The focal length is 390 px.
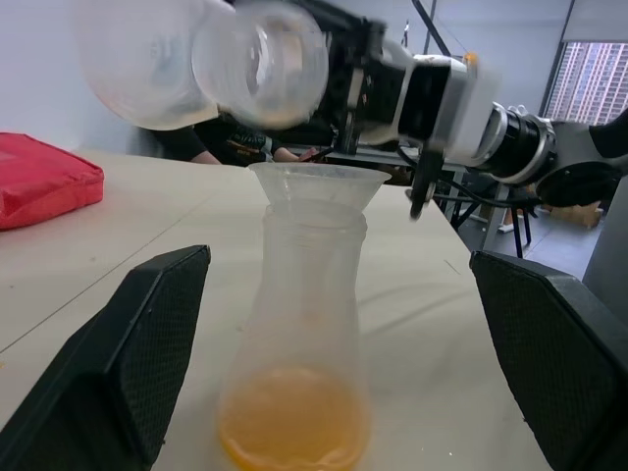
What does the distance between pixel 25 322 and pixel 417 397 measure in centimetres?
29.4

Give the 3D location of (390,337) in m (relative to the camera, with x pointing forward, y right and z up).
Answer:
(0.317, 0.063, -0.082)

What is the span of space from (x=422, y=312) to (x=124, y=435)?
327 millimetres

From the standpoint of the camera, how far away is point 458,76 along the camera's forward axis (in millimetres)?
214

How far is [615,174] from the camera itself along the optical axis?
1.077ft

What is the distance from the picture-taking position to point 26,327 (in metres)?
0.287

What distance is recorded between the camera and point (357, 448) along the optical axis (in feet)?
0.680

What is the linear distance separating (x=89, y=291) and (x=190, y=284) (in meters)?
0.311

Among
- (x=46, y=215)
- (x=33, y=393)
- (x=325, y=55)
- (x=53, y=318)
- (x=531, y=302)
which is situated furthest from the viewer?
(x=46, y=215)

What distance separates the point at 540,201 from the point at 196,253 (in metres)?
0.395

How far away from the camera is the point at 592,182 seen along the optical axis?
33.4 cm

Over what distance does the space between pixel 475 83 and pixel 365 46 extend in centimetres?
7.1

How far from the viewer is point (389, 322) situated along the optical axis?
0.338 m

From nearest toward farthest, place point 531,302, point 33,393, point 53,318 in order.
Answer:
1. point 33,393
2. point 531,302
3. point 53,318

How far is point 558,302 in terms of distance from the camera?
6.8 cm

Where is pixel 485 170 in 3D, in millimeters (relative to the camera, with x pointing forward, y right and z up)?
(319, 142, 55)

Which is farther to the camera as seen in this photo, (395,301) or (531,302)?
(395,301)

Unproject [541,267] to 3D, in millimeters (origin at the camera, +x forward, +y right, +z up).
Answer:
(81, 48, -6)

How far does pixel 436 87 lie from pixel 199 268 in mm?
182

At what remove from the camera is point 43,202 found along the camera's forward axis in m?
0.483

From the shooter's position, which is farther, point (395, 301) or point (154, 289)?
point (395, 301)

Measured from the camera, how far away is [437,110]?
21.9 cm
